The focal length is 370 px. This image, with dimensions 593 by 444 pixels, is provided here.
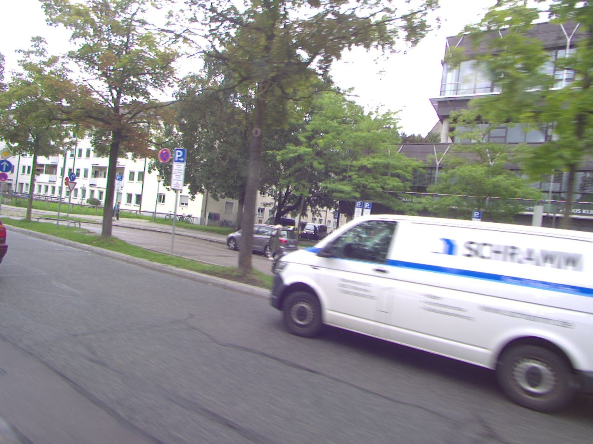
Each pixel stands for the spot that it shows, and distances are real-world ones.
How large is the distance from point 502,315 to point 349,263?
1.95 metres

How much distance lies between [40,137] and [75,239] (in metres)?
6.81

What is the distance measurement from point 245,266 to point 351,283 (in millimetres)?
5130

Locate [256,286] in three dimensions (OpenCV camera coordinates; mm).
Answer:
(-940, 1477, 8697)

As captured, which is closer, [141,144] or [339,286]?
[339,286]

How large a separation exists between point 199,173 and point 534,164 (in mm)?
25172

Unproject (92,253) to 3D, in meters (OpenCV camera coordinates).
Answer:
(-6.52, 0.97, 11.94)

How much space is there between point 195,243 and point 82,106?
9395 mm

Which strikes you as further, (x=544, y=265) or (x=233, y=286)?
(x=233, y=286)

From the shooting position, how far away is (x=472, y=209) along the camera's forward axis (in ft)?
67.1

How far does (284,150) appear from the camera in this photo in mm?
26631

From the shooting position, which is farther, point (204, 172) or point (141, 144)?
point (204, 172)

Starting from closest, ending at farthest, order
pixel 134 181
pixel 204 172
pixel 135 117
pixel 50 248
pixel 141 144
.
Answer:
pixel 50 248 → pixel 141 144 → pixel 135 117 → pixel 204 172 → pixel 134 181

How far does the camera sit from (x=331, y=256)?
5182 mm

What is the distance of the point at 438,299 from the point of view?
4349 millimetres

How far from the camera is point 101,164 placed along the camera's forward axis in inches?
2109

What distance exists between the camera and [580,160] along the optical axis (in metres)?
5.54

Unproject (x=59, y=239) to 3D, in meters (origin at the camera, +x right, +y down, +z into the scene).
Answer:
(-8.57, 0.62, 13.56)

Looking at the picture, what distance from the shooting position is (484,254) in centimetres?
424

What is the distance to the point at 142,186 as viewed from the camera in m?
48.5

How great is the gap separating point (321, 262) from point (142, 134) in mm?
10761

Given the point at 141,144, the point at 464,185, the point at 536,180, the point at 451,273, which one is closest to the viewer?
the point at 451,273

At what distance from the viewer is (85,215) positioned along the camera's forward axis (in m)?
31.4
